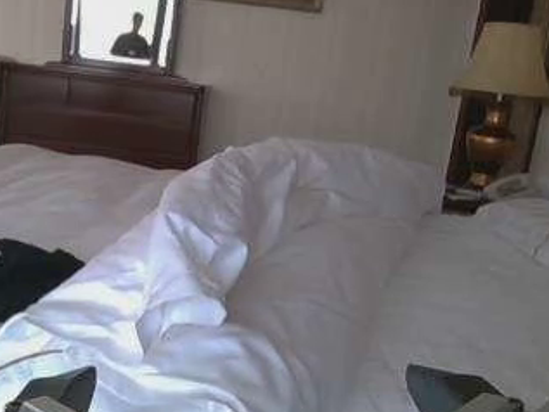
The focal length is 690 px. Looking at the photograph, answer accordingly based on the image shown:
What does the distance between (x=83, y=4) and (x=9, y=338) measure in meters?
3.709

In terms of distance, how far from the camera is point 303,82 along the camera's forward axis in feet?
13.780

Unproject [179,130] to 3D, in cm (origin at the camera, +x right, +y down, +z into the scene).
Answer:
(-53.2, -41.5, 376.5)

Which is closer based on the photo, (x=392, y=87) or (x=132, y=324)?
(x=132, y=324)

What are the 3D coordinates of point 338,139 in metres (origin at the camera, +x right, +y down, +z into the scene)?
(0.384, -0.407, 4.267)

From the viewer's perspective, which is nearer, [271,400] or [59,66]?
[271,400]

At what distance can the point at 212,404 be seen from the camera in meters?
0.682

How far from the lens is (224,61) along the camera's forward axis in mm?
4156

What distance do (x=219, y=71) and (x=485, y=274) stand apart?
278.2 centimetres

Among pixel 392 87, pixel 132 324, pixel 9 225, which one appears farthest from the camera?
pixel 392 87

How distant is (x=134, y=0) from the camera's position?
4.045 m

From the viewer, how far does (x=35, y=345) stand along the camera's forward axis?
67.9cm

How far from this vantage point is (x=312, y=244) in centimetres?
112.2

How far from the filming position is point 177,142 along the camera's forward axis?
3.776 metres

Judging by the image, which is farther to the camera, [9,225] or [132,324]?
[9,225]

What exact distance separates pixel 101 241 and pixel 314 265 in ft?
1.583

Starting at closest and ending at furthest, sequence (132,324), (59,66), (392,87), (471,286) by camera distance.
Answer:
(132,324)
(471,286)
(59,66)
(392,87)

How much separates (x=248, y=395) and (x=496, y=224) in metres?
1.724

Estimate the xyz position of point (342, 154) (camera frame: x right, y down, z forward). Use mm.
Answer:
(141, -108, 1485)

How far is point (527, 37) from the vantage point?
287.8cm

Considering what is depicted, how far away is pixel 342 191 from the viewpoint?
142.5cm

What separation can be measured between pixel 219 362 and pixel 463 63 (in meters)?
3.811

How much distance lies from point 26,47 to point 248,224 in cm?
367.6
